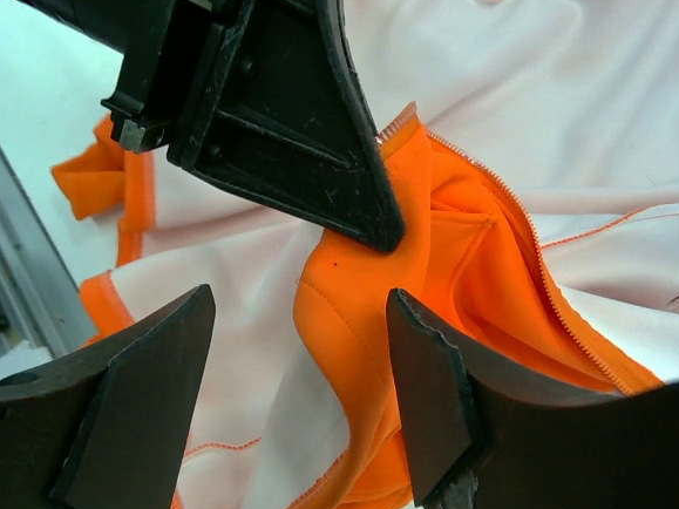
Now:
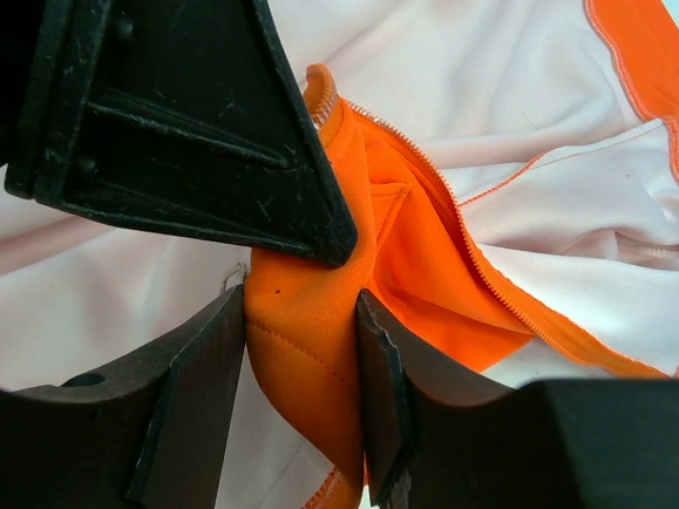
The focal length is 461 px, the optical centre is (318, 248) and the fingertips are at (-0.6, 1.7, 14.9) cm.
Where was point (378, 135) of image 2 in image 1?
[469, 171]
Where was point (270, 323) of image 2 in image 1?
[323, 287]
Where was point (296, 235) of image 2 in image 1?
[352, 221]
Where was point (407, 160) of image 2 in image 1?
[495, 195]
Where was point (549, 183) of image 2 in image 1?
[653, 237]
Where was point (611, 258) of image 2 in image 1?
out of view
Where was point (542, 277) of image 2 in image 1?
[627, 327]
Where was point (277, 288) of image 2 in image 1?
[335, 261]
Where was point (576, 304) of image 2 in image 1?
[664, 361]
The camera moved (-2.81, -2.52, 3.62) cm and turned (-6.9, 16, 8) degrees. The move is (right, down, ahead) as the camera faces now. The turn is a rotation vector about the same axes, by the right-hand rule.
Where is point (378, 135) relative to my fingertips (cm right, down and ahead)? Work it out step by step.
Same point in image 1: (469, 171)
Lens distortion: small
With the camera's turn undone = (469, 171) rotated by (6.9, -16, -8) degrees = (322, 106)
Shift in x = 322 − 378 = -56 px
Pixels from centre = 322 − 318 = 4 px
Depth = (focal length × move right − pixels from centre × move ahead) ÷ shift = (461 × (-2.81) − 4 × 3.62) ÷ (-56) = (-1295.41 − 14.48) ÷ (-56) = -1309.89 ÷ (-56) = 23.4 cm
Right of the camera = (x − centre x) × depth ÷ focal length = (378 − 318) × 23.4 ÷ 461 = 3.0 cm
Down from the camera = (y − centre y) × depth ÷ focal length = (135 − 248) × 23.4 ÷ 461 = -5.7 cm
Offset = (right, down, depth) − fingertips = (3.0, -5.7, 23.4) − (-0.6, 1.7, 14.9) = (3.6, -7.4, 8.5) cm
Between the fingers? no
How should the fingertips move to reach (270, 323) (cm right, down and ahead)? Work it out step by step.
Same point in image 1: (323, 287)
Lens distortion: small
With the camera's turn undone = (323, 287) rotated by (6.9, -16, -8) degrees = (193, 240)
Shift in y = 240 − 323 = -83 px
Pixels from centre = 240 − 248 = -8 px
Depth = (focal length × move down − pixels from centre × move ahead) ÷ shift = (461 × (-2.52) − (-8) × 3.62) ÷ (-83) = (-1161.72 − (-28.96)) ÷ (-83) = -1132.76 ÷ (-83) = 13.6 cm
Right of the camera = (x − centre x) × depth ÷ focal length = (270 − 318) × 13.6 ÷ 461 = -1.4 cm
Down from the camera = (y − centre y) × depth ÷ focal length = (323 − 248) × 13.6 ÷ 461 = 2.2 cm
Offset = (right, down, depth) − fingertips = (-1.4, 2.2, 13.6) − (-0.6, 1.7, 14.9) = (-0.8, 0.5, -1.3) cm
Between the fingers? yes
